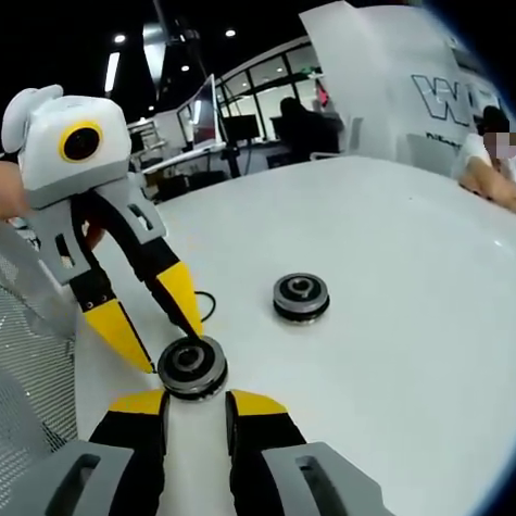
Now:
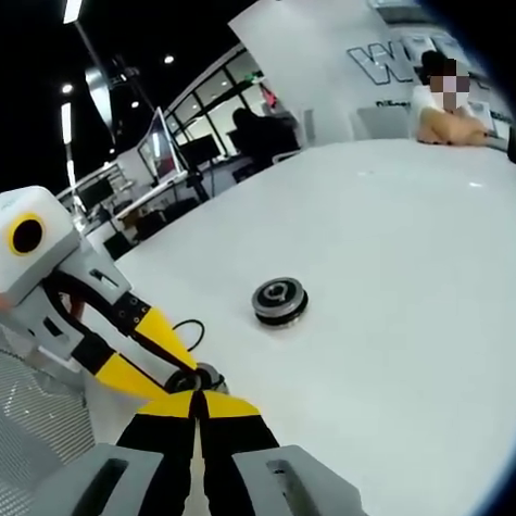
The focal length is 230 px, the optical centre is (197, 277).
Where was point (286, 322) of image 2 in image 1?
[303, 320]
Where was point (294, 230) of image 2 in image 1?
[325, 230]
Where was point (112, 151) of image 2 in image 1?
[151, 108]
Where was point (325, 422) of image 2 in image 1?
[322, 432]
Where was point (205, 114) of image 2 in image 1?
[254, 94]
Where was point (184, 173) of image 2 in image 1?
[222, 144]
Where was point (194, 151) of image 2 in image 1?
[235, 127]
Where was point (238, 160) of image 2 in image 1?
[276, 146]
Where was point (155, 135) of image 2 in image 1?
[199, 102]
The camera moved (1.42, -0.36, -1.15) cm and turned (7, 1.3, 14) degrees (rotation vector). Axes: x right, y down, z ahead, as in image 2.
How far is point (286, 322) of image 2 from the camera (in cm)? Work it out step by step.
Same point in image 1: (303, 320)
Lens distortion: too large to triangulate
Depth: about 15.7 cm
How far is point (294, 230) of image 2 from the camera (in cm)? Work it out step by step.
Same point in image 1: (325, 230)
Lens distortion: too large to triangulate
Depth: about 28.0 cm
